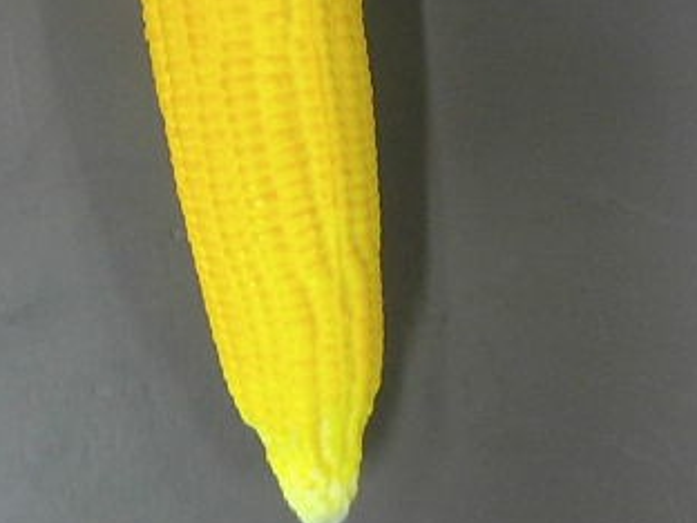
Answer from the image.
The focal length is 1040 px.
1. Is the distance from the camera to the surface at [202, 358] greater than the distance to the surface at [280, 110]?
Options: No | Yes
Yes
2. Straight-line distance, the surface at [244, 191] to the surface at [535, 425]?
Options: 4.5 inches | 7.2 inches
4.5 inches
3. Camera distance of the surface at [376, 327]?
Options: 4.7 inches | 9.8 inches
9.8 inches
